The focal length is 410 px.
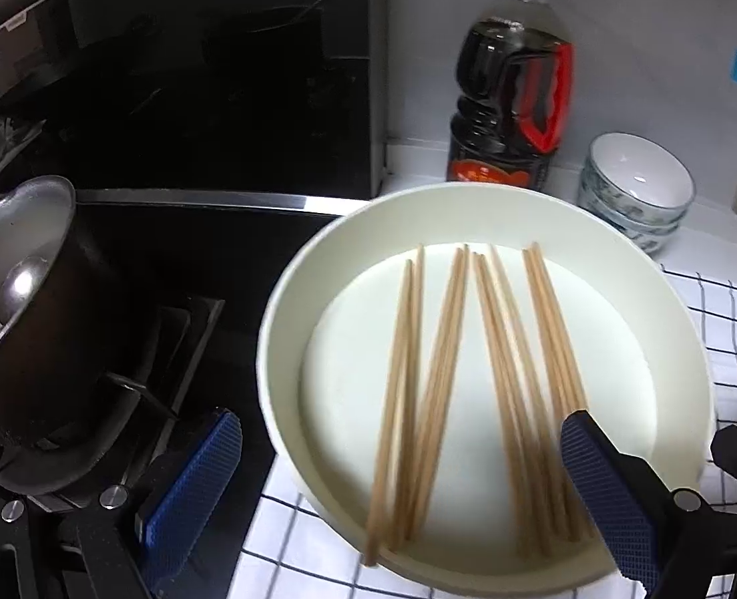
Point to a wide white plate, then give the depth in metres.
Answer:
[282, 320], 0.245 metres

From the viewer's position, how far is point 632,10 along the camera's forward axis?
0.250 m

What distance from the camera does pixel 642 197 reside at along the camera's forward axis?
323mm

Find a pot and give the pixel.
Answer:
[1, 307]

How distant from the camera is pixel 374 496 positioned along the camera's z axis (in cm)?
21.5

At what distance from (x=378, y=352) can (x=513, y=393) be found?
0.096 metres

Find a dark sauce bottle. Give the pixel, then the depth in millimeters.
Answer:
(509,100), 274 millimeters

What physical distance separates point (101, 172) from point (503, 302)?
50.4cm

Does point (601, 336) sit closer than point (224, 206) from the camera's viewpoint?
Yes

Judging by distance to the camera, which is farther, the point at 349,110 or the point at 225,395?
the point at 349,110

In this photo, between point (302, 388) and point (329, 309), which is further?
point (329, 309)

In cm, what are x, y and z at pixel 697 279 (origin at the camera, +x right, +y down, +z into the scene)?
(33.1, -2.1, 31.6)

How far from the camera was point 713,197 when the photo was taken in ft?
1.194

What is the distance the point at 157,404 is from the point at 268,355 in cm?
10.1

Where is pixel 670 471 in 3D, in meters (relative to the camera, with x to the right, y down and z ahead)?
(0.181, 0.106, 0.183)

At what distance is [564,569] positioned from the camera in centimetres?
16.2

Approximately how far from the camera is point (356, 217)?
0.939 feet

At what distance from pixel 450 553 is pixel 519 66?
0.326m

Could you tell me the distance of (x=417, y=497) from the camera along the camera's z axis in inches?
8.43

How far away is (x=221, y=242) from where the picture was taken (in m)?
0.390
